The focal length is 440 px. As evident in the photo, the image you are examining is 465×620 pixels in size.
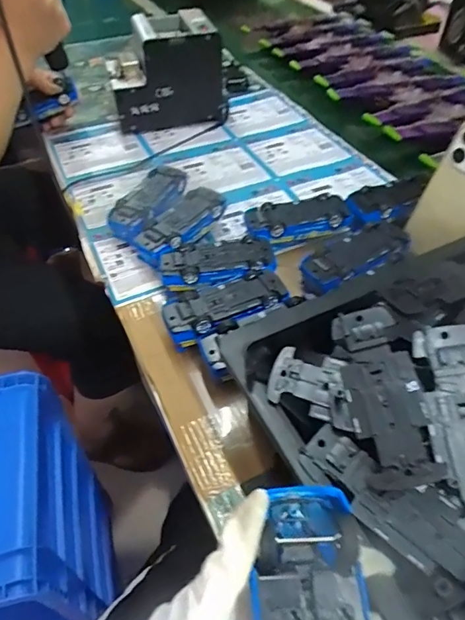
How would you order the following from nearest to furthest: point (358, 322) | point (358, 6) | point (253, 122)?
point (358, 322), point (253, 122), point (358, 6)

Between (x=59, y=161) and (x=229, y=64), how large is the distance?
514 millimetres

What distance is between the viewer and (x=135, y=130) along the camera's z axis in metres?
0.770

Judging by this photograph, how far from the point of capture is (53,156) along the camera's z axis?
2.287 feet

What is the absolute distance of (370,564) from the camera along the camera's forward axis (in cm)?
22.9

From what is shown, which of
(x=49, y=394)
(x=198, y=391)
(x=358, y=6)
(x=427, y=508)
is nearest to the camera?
(x=427, y=508)

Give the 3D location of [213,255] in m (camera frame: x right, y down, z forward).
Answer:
(-0.022, -0.062, 0.505)

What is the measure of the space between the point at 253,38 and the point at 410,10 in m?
0.401

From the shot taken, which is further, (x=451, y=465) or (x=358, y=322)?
(x=358, y=322)

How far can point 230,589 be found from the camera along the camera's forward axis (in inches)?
7.83

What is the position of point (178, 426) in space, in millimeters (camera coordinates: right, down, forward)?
(-50, 108, 409)

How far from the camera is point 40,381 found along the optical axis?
0.635 meters

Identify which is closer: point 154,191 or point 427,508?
point 427,508

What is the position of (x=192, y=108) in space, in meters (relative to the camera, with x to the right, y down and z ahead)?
(-0.071, -0.357, 0.784)

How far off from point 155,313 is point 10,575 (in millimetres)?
314

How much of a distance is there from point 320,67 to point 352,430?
88.0 centimetres

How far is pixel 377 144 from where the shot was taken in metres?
0.856

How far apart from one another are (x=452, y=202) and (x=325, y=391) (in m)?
0.307

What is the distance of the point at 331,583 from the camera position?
0.682 feet

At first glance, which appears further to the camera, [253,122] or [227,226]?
[253,122]

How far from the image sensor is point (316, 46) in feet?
3.450

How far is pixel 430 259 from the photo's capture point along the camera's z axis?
1.379 ft

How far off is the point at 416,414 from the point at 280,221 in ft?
1.058
